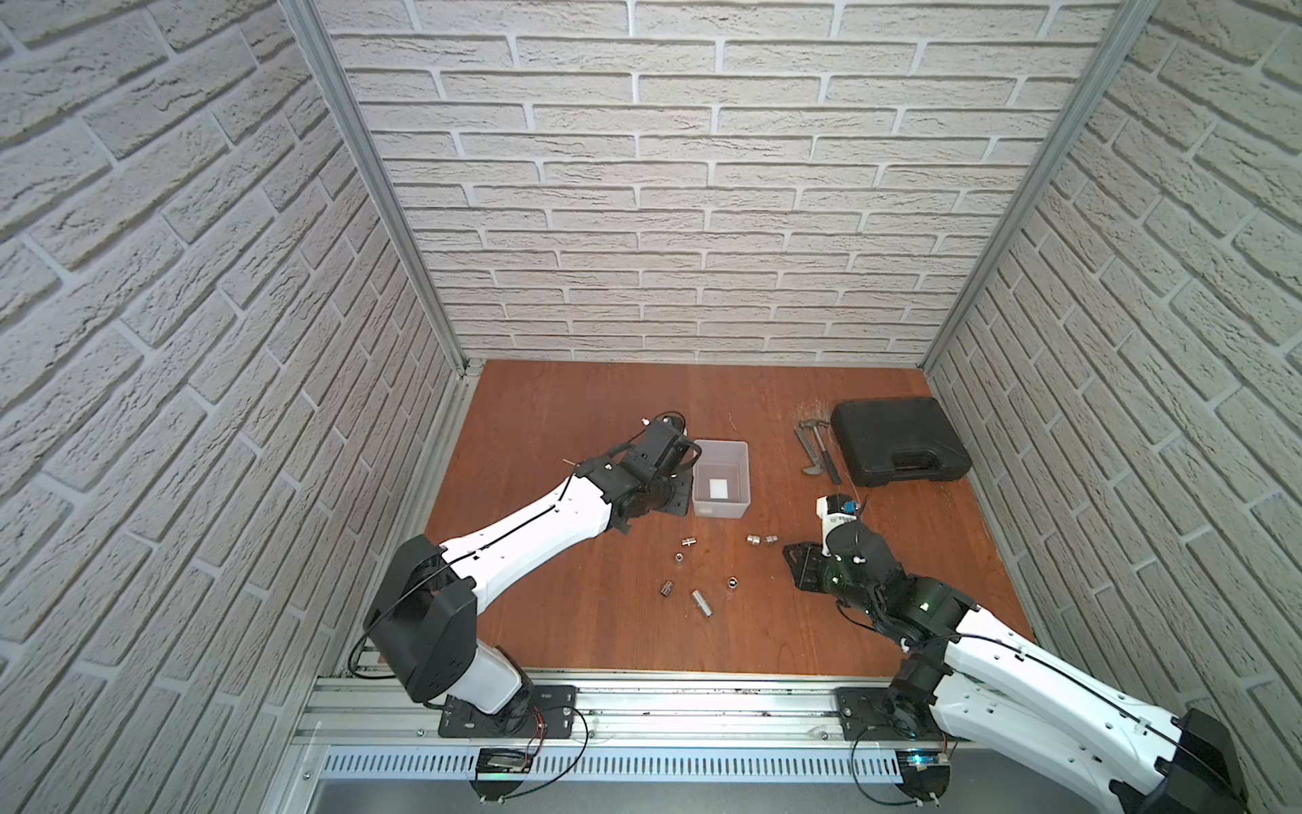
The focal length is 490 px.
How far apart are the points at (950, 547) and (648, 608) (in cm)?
58.3
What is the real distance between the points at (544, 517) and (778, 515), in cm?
58.2
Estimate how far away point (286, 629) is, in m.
0.71
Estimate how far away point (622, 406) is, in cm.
115.6
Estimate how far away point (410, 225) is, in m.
0.98
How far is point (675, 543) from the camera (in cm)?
92.5
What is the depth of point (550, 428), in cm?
110.6
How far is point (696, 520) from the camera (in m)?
0.96
